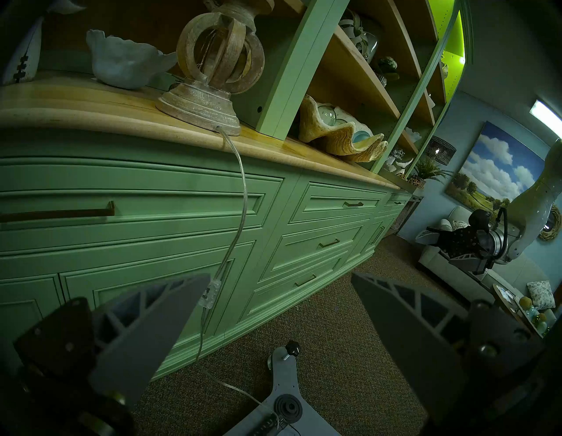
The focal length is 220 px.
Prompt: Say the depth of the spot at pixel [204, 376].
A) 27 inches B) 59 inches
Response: A) 27 inches

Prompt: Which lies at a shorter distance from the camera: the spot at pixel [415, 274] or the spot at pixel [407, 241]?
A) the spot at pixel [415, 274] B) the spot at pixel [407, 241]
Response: A) the spot at pixel [415, 274]

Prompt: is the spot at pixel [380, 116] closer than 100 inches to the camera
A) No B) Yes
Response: B) Yes

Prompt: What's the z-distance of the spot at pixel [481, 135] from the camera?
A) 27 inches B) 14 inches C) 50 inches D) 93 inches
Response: D) 93 inches

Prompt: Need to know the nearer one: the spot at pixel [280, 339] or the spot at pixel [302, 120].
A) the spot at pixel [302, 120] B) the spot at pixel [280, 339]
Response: A) the spot at pixel [302, 120]

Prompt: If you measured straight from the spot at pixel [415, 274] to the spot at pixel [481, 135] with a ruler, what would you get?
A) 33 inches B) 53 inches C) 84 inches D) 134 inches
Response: C) 84 inches

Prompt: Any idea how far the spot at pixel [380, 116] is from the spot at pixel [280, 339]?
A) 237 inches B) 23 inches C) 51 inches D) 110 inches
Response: C) 51 inches

